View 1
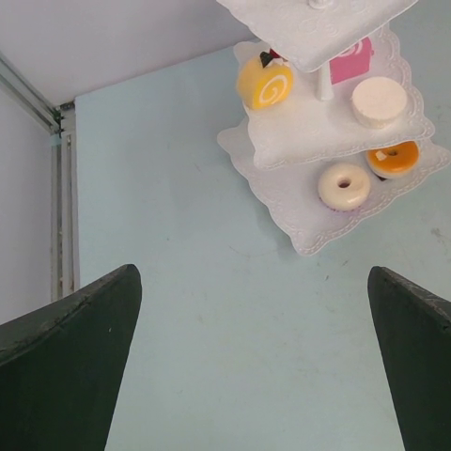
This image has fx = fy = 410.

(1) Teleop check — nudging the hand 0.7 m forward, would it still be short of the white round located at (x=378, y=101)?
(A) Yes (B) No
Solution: (B)
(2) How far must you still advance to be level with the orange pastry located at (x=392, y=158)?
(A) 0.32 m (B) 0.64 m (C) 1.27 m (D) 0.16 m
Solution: (A)
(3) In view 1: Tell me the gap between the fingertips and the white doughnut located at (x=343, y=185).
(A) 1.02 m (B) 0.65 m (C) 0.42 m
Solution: (C)
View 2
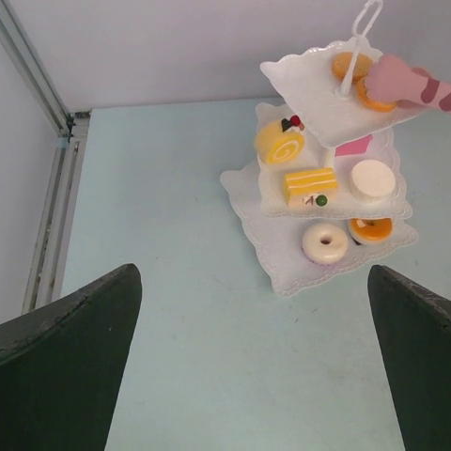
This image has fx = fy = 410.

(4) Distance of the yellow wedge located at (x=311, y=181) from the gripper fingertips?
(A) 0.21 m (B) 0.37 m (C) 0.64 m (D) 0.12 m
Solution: (B)
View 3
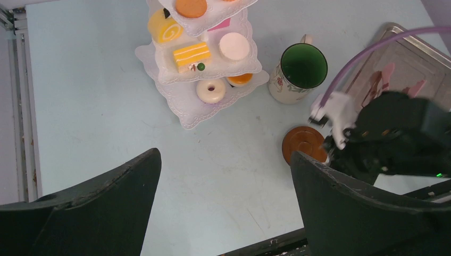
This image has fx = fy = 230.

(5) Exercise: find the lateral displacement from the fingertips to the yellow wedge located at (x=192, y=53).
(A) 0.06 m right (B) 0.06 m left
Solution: (B)
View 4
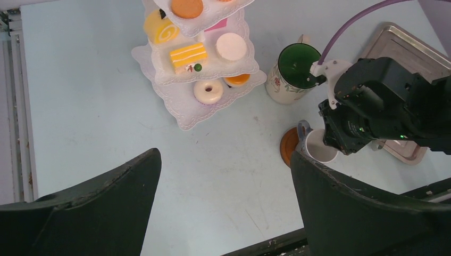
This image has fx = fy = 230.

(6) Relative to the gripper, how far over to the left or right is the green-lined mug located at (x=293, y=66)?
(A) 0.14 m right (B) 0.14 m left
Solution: (A)
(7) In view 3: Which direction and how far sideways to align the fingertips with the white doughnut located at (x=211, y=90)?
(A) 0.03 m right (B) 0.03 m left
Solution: (B)
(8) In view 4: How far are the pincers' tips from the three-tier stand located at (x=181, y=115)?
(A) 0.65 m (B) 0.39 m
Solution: (B)
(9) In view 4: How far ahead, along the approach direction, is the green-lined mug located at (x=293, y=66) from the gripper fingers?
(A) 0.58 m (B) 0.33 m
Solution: (B)
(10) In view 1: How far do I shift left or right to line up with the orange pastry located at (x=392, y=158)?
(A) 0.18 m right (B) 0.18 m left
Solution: (A)
